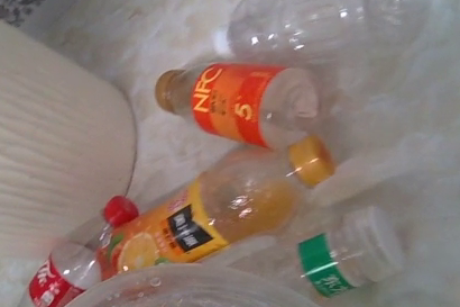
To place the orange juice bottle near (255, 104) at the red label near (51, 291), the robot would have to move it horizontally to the left in the image.
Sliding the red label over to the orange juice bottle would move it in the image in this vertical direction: up.
